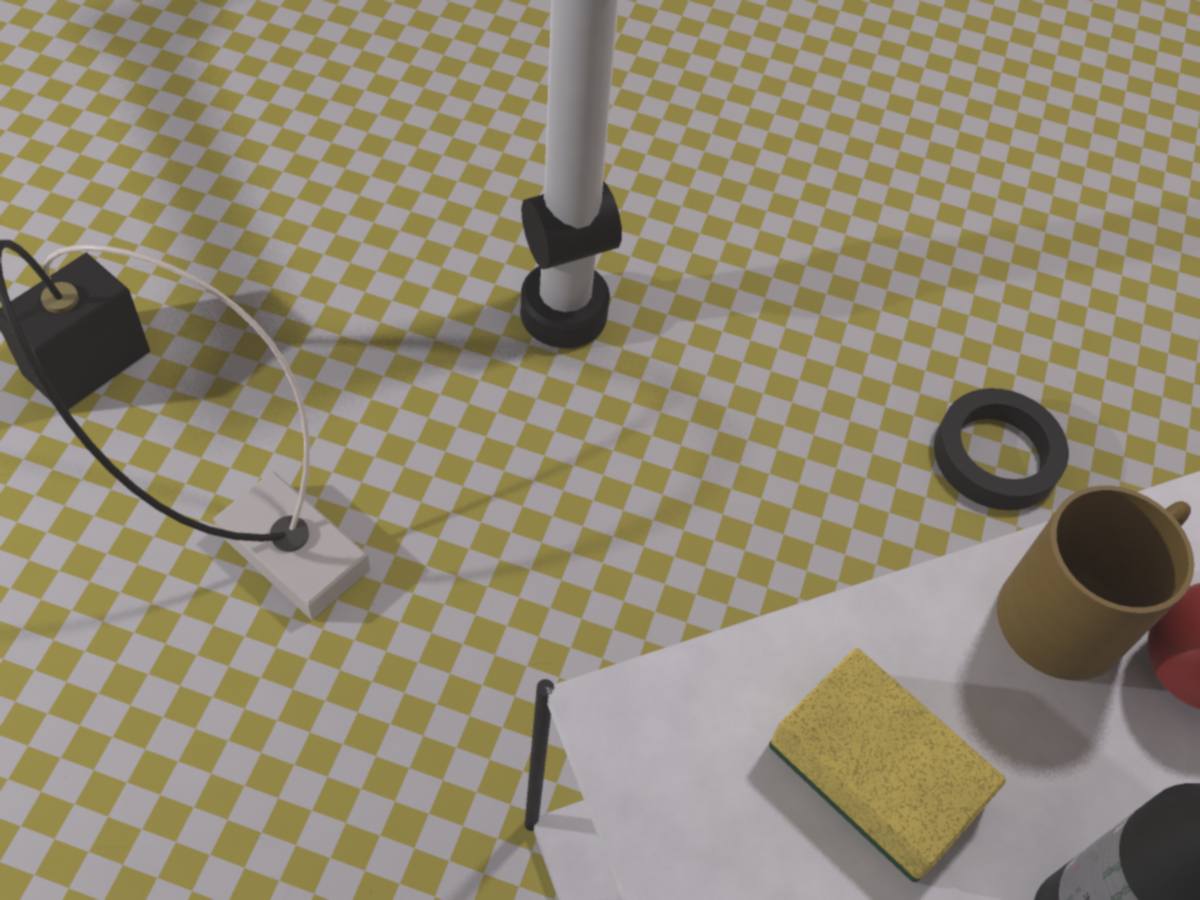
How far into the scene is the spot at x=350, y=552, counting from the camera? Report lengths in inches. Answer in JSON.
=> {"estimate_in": 40.9}
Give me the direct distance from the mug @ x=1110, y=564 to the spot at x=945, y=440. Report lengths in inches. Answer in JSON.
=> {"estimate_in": 14.0}
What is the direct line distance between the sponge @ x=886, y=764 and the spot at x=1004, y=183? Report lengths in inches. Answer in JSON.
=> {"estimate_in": 31.7}
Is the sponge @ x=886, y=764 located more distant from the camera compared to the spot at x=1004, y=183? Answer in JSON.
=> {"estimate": false}
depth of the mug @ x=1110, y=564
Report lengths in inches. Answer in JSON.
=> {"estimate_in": 31.3}
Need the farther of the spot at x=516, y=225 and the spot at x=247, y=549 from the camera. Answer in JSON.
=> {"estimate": "spot at x=516, y=225"}
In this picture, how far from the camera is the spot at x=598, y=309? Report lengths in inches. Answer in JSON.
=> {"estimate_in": 46.3}
